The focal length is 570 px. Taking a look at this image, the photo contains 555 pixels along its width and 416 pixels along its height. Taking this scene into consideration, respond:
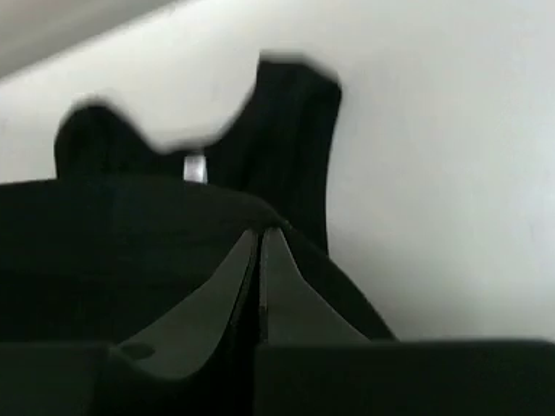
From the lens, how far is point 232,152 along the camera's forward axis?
1.238ft

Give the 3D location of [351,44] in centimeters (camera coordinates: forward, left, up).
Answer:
(34.2, -4.5, 10.0)

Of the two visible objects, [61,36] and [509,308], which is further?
[61,36]

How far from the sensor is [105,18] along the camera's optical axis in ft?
1.54

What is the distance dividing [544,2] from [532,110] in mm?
58

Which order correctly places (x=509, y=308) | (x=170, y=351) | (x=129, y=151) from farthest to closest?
1. (x=129, y=151)
2. (x=509, y=308)
3. (x=170, y=351)

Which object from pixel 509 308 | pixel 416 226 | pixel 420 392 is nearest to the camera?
pixel 420 392

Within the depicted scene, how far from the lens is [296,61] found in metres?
0.36

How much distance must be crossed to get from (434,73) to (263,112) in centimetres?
11.2

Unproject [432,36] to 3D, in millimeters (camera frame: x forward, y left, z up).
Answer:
(316, -88, 97)

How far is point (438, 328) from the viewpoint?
0.30 metres

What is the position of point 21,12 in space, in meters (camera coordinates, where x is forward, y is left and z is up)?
(0.489, 0.226, 0.172)

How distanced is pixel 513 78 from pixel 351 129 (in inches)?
3.70

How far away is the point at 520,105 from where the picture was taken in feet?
0.95

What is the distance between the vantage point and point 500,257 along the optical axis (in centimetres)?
28.8

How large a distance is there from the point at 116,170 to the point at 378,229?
0.21 metres

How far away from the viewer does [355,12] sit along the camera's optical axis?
1.123 ft

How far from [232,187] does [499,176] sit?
0.17 m

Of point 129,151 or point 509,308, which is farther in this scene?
point 129,151

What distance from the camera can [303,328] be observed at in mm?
85

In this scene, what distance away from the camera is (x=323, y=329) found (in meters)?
0.08

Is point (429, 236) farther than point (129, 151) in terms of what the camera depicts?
No

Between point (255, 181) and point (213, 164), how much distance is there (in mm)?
37
